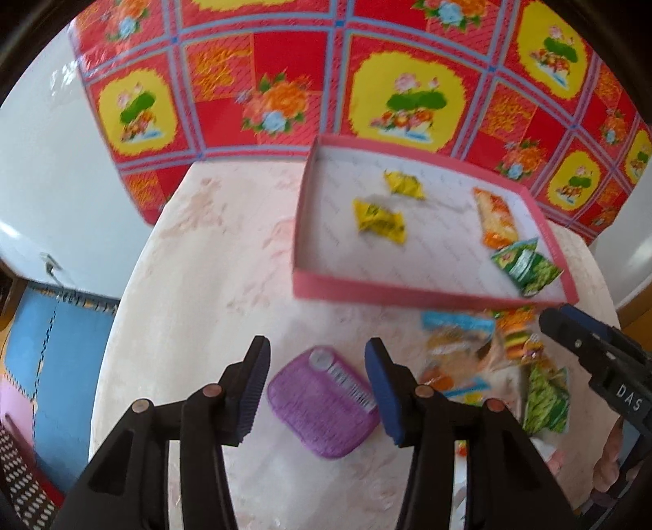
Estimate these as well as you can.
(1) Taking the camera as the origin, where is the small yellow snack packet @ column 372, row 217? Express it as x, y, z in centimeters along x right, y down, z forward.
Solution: (4.2, -4.5, 18.1)
